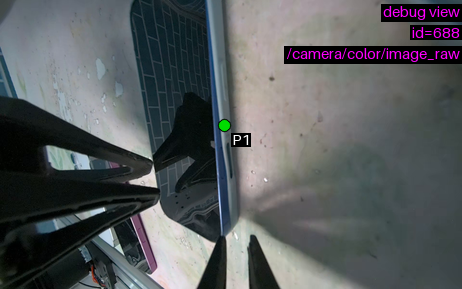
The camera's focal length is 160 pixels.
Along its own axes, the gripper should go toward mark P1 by 0.2 inches left and 2.3 inches up.
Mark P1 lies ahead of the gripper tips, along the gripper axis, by 1.0 inches.
